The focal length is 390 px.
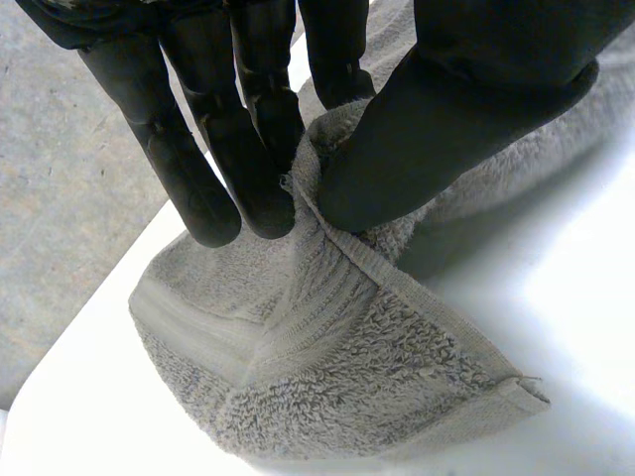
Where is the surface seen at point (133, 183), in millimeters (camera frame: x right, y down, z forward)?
(-290, -90, 609)

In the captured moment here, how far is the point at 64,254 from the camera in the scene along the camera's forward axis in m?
0.575

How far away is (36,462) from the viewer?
411 millimetres

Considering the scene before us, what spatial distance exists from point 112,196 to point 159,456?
1.399 ft

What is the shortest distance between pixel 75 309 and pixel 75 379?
0.525ft

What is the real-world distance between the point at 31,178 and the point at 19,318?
0.671 feet

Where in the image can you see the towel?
[327,367]

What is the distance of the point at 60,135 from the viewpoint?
0.544 m

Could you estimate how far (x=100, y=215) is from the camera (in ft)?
1.940

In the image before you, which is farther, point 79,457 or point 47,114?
point 47,114

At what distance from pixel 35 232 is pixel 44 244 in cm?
2.0

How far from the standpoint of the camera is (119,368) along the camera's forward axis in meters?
0.418

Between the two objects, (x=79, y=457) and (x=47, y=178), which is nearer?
(x=79, y=457)

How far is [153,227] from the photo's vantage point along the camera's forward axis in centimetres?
61.0

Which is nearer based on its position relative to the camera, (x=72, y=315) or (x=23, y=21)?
(x=23, y=21)

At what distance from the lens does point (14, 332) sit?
0.558 m

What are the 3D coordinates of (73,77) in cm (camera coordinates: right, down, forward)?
(-34.2, -22.9, 54.0)

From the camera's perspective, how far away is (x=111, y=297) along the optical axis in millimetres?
552
